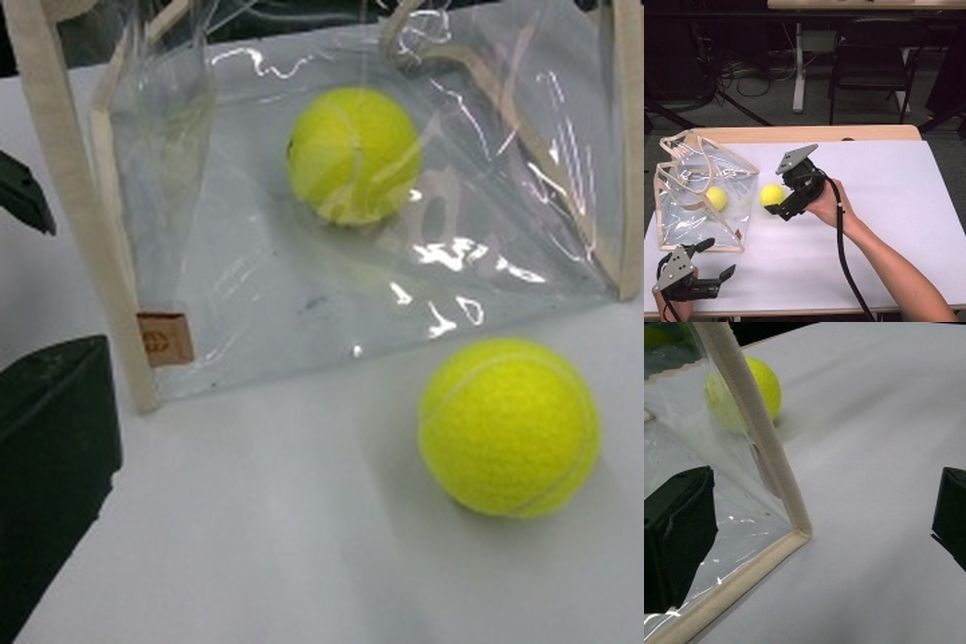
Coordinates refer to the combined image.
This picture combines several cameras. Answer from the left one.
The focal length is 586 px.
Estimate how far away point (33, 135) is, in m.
0.343
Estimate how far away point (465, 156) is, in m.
0.349
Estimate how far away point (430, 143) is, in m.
0.354
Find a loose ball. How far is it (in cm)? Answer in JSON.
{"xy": [508, 428], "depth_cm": 19.3}
